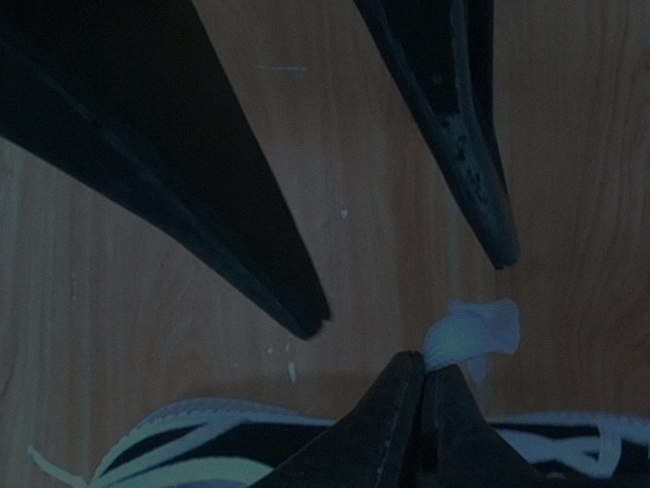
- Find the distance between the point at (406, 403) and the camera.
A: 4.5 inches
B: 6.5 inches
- A
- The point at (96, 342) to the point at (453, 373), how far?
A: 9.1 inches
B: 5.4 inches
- A
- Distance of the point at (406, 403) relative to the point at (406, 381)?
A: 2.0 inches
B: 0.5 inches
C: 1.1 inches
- B
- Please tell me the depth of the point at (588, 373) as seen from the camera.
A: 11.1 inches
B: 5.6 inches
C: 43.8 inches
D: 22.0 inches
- A
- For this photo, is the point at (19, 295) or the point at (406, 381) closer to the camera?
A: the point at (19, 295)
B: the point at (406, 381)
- B
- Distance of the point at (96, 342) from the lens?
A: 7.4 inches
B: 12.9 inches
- B
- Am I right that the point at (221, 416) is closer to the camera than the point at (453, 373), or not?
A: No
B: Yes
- A
